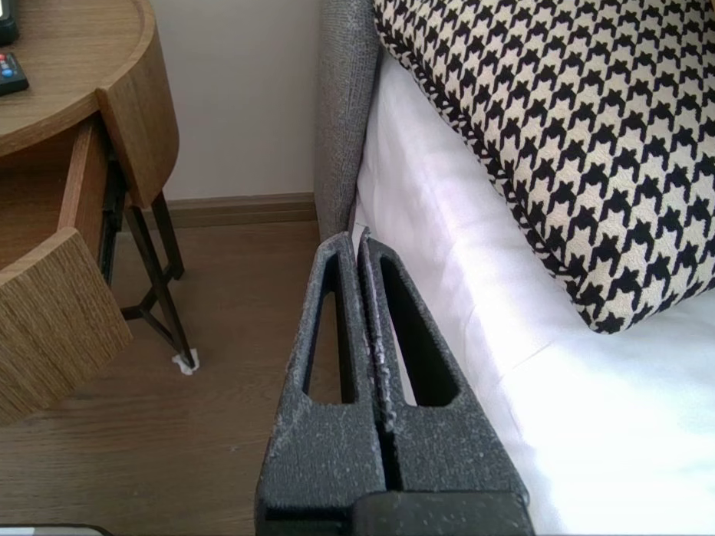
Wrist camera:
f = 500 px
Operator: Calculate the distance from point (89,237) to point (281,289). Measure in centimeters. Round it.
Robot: Measured point to point, point (89,237) and point (281,289) are 62 cm apart.
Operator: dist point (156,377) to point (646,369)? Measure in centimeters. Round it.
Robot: The segment joining point (156,377) and point (646,369) has a length of 77 cm.
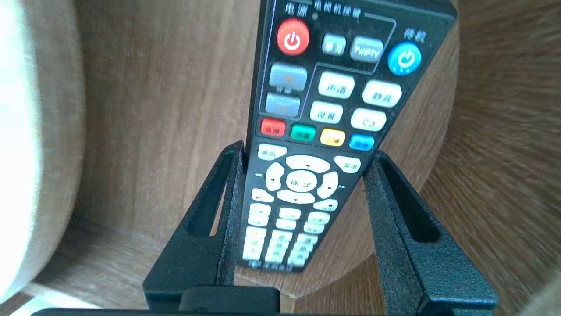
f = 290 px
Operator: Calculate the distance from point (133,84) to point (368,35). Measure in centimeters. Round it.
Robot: Measured point to point, point (133,84) and point (368,35) are 17 cm apart.
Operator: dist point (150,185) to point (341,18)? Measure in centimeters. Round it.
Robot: The segment joining point (150,185) and point (341,18) has a length of 19 cm.
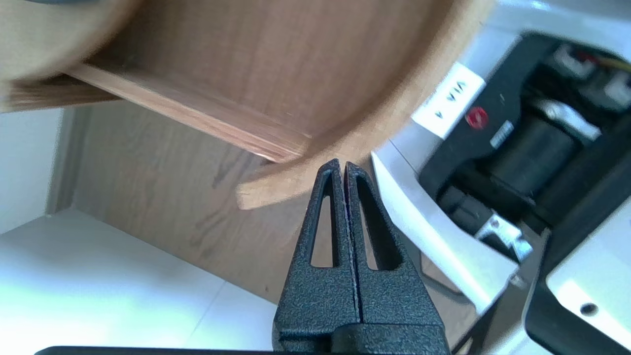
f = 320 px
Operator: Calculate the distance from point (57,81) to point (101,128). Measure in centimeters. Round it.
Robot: Measured point to point, point (57,81) and point (101,128) are 76 cm apart.
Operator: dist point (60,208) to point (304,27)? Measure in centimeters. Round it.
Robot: The segment joining point (60,208) and point (304,27) has a length of 98 cm.
